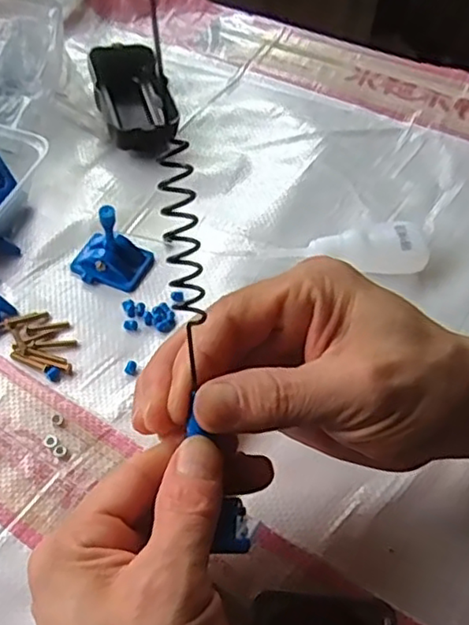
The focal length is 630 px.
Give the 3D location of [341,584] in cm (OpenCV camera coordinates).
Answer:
(4.7, 11.9, 27.0)

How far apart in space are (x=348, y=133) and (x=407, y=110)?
0.05 metres

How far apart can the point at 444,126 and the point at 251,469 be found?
0.35m

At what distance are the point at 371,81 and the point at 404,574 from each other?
0.39 meters

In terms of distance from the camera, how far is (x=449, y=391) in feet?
0.77

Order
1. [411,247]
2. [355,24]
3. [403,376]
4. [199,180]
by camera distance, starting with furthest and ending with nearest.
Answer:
[355,24] > [199,180] > [411,247] > [403,376]

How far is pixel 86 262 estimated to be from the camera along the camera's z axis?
394mm

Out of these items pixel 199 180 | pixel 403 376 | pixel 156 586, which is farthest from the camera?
pixel 199 180

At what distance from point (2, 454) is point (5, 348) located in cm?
7.0

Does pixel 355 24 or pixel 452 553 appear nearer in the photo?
pixel 452 553

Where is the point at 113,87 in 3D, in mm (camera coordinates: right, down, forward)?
(-99, -174, 526)

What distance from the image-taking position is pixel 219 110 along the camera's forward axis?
20.51 inches

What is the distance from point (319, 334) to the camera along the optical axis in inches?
9.49

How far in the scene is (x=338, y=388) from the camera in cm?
22.1

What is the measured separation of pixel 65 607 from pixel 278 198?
1.054 ft

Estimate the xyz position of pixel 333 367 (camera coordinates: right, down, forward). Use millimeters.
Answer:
(34, 20, 227)

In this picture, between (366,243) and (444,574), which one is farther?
(366,243)

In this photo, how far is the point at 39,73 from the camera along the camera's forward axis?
463mm

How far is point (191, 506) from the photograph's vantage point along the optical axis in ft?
0.66

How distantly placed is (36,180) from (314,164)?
0.20 m

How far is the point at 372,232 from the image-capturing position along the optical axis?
39.9 centimetres

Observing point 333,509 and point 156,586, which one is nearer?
point 156,586

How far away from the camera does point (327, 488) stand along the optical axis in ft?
1.00
